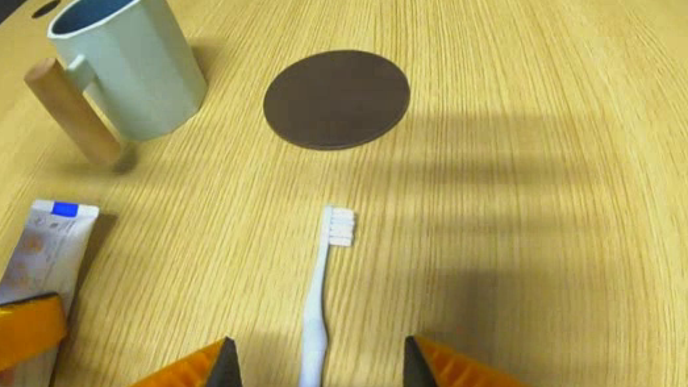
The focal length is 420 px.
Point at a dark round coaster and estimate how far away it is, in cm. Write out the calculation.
Pixel: (336, 102)
Endpoints: (265, 100), (408, 100)
Size in the image = 408 - 265 = 143 px
Actual size ≈ 9.2 cm
Distance = focal length * actual size / size in the image = 420 * 9.2 / 143 = 27.0 cm
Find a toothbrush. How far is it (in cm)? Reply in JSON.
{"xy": [336, 216], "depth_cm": 20.3}
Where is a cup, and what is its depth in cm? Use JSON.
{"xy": [125, 51], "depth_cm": 21.9}
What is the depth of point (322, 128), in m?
0.246
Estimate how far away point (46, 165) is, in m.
0.283
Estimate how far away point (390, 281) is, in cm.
18.1
